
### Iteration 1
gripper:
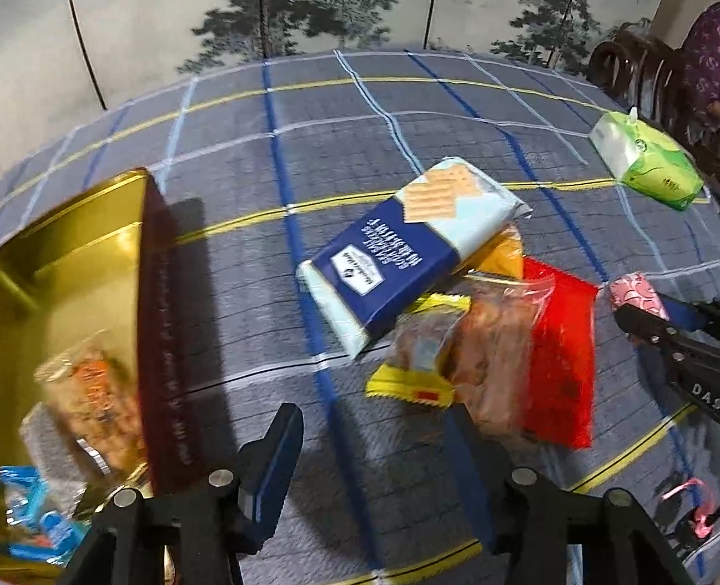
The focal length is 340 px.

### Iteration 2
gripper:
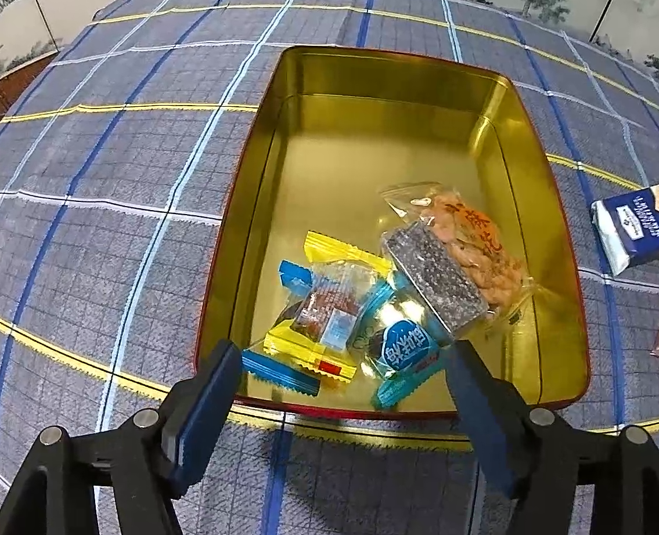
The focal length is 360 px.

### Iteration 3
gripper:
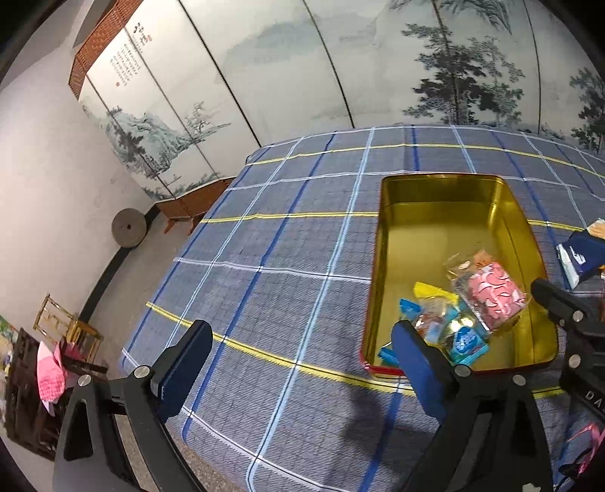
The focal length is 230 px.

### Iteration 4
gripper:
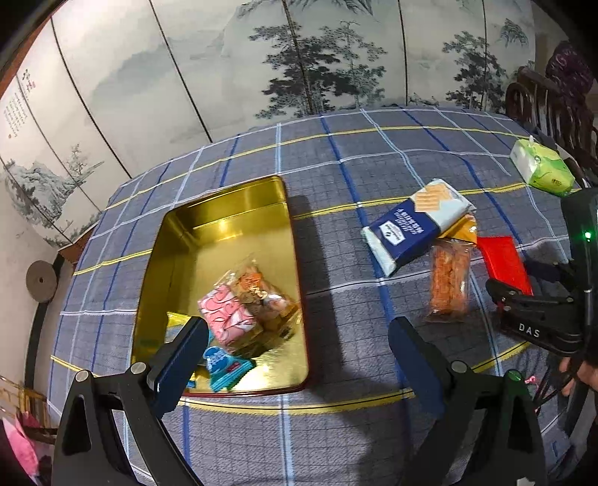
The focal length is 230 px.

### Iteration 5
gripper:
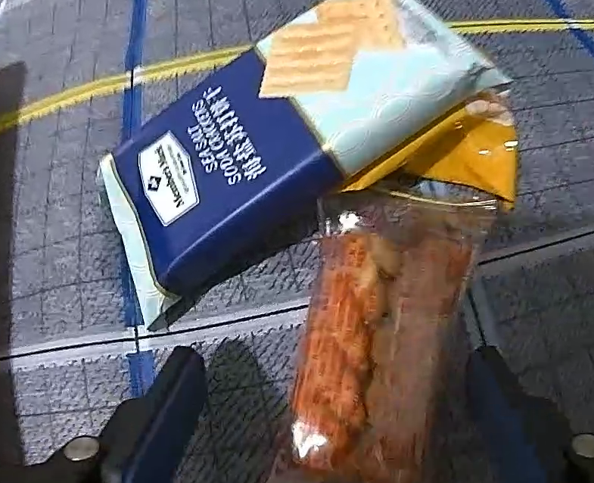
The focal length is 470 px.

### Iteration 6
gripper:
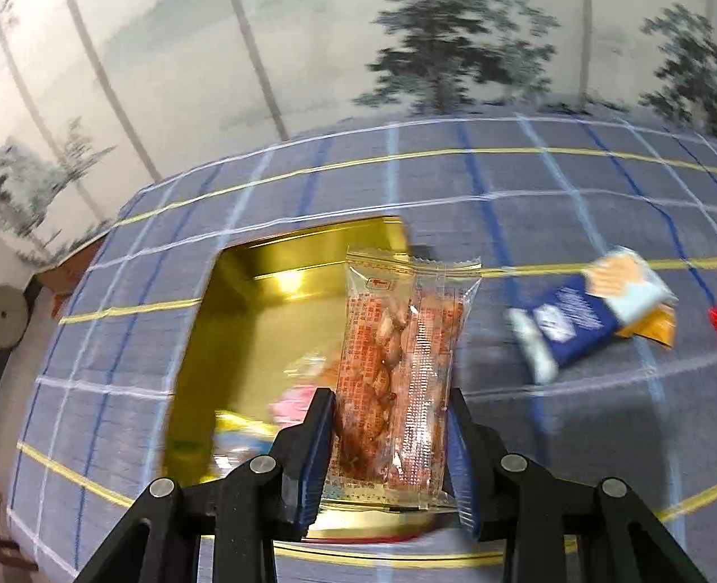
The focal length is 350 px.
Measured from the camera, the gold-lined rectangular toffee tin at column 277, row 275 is 33.3 centimetres away.
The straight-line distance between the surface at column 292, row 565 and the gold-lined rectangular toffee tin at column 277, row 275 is 25.2 centimetres.
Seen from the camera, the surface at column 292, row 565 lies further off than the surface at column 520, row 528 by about 12.0 centimetres.
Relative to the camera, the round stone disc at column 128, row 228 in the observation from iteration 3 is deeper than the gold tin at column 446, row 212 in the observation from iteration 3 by 190.4 centimetres.
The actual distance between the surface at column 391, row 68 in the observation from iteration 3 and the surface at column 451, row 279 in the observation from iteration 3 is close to 90.8 centimetres.
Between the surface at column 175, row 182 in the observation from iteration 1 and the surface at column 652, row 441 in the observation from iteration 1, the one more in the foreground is the surface at column 652, row 441 in the observation from iteration 1.
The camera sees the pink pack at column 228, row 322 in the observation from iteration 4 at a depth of 15.8 centimetres.
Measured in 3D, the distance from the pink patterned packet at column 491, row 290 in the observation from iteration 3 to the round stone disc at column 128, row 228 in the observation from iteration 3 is 300.2 centimetres.
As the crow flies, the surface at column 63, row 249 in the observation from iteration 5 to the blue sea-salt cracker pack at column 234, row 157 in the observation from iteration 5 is 7.4 centimetres.
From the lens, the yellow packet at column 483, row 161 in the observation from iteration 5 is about 13.9 centimetres away.
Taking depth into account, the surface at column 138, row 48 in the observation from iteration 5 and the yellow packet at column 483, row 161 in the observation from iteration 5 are 15.3 centimetres apart.
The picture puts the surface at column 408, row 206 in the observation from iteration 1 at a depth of 17.9 centimetres.
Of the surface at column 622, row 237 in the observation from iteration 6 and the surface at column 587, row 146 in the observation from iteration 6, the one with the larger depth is the surface at column 587, row 146 in the observation from iteration 6.
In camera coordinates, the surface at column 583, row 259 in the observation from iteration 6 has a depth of 26.6 centimetres.
